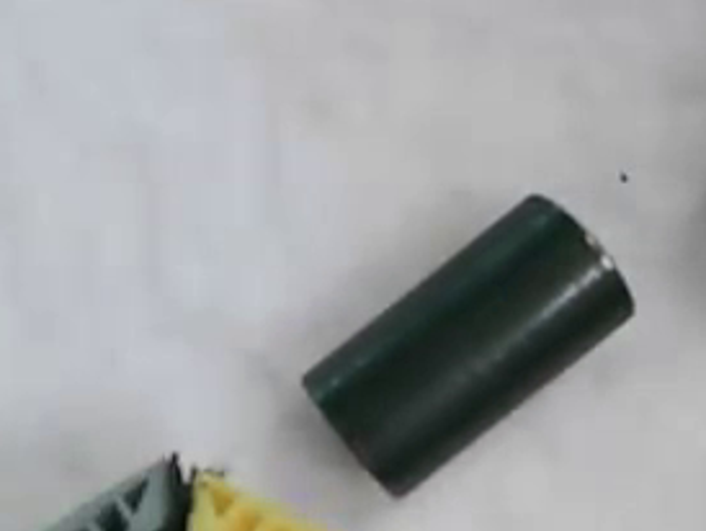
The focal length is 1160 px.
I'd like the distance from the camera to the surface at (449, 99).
Approximately 15.2 cm.
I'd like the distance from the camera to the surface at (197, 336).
Approximately 14.5 cm.
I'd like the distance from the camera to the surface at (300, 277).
Approximately 14.8 cm.
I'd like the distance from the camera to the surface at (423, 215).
Approximately 15.0 cm.
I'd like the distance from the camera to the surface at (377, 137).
Approximately 15.1 cm.
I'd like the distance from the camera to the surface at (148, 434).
Approximately 14.4 cm.
